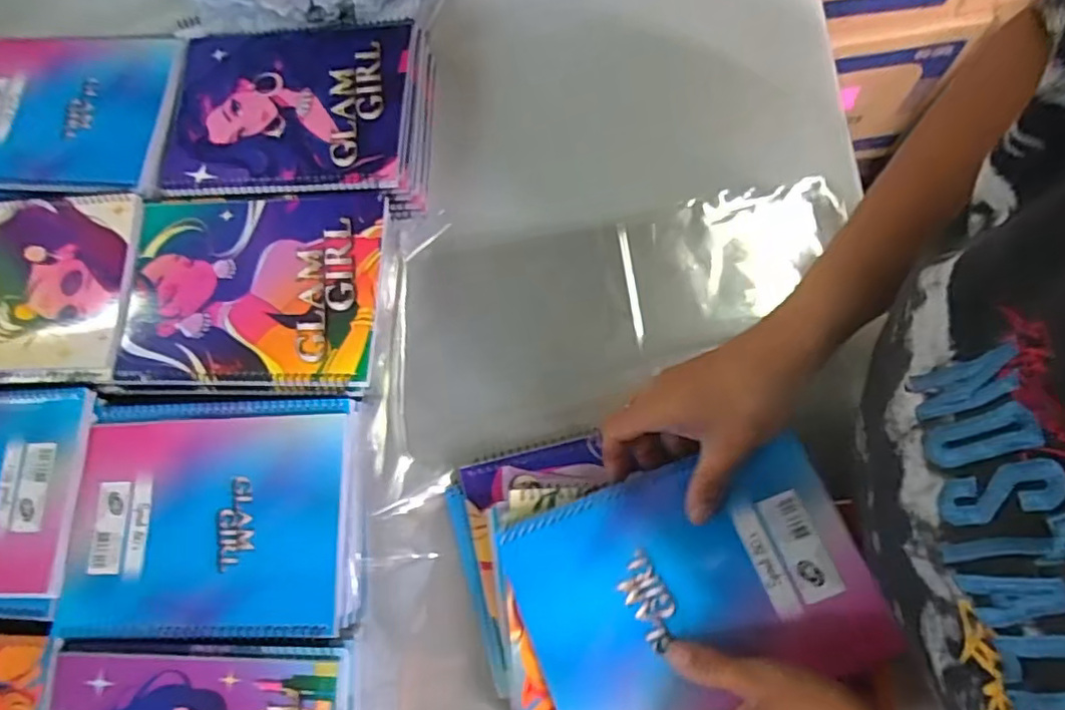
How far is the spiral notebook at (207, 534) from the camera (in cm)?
43.1
